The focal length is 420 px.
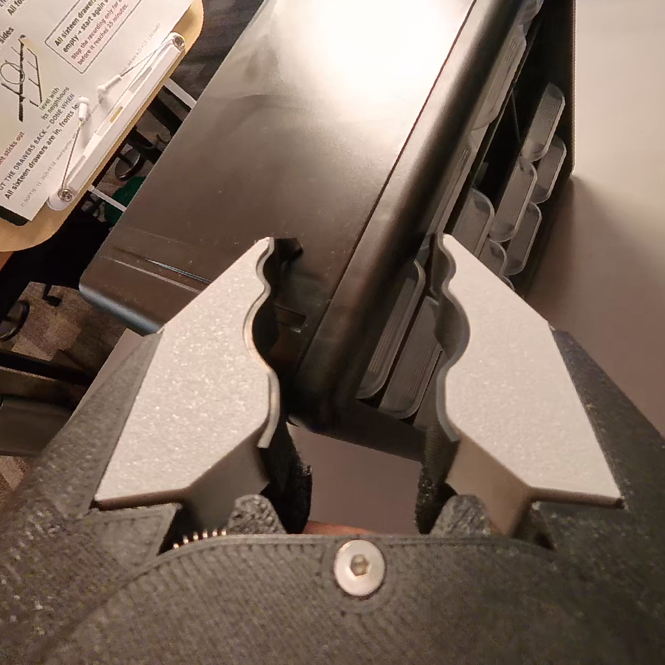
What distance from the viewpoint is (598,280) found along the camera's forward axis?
0.965ft

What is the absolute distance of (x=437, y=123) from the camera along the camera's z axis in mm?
139

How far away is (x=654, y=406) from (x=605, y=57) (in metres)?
0.324

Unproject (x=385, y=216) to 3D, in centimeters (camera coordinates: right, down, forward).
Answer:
(1.9, -4.0, 13.5)

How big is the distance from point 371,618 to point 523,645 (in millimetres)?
16

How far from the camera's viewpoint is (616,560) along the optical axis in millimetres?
56

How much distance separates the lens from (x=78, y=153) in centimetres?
39.4

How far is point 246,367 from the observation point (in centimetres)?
8.6

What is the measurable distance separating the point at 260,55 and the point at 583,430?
0.230 metres

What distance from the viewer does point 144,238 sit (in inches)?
7.68

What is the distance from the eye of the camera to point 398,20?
16.6 centimetres

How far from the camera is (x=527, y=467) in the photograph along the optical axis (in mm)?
66

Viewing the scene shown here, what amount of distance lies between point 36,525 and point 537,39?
0.996 ft

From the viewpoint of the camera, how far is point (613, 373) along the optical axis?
10.75 inches

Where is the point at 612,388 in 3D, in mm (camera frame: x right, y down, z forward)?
(54, 10, 77)

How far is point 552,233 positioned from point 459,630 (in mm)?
340

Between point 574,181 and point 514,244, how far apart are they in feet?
0.376

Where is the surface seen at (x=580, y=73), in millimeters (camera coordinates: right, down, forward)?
(238, -250, 355)
